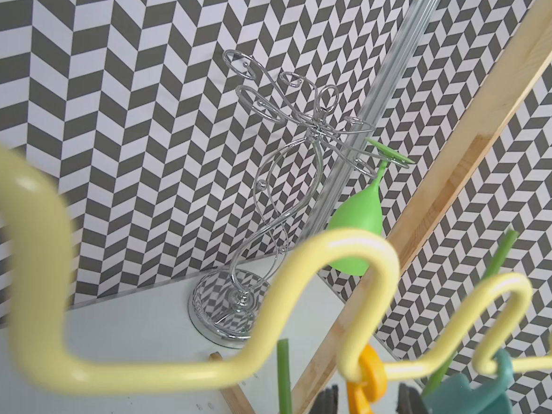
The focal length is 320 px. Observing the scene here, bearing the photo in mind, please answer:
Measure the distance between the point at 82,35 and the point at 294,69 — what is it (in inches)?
9.15

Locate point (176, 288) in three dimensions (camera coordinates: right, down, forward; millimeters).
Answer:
(-145, 121, 536)

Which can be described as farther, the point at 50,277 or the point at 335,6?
the point at 335,6

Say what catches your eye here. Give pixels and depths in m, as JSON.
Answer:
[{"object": "blue-green peg", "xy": [474, 404], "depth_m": 0.092}]

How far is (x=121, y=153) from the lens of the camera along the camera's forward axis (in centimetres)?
39.9

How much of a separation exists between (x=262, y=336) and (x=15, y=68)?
32.6cm

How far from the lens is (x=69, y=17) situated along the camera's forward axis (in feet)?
1.005

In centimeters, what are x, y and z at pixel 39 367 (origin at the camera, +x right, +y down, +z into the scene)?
(-4.9, 3.2, 8.1)

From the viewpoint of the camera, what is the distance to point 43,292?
74mm

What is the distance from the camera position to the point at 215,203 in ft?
1.723

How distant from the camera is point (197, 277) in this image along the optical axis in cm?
56.3

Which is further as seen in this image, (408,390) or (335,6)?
(335,6)

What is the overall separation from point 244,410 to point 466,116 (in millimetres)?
397

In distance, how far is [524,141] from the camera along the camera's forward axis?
0.420 meters

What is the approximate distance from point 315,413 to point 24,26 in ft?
1.121

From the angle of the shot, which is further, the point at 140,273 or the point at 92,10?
the point at 140,273

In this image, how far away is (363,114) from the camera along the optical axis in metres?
0.576

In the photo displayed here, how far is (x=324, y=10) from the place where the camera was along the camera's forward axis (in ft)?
1.356
